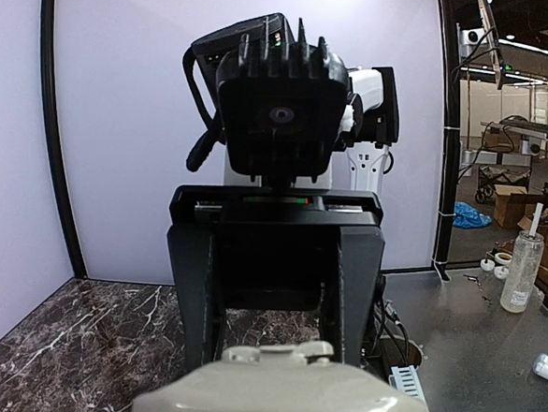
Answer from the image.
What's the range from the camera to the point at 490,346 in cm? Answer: about 45.1 cm
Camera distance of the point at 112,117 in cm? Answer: about 72.1 cm
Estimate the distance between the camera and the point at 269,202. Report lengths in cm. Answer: about 14.5 cm
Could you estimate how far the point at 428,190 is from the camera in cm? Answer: about 70.3 cm
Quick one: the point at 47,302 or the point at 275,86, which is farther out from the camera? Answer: the point at 47,302
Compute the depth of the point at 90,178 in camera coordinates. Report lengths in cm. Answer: about 77.6 cm
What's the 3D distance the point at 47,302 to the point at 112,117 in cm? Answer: about 50.3 cm
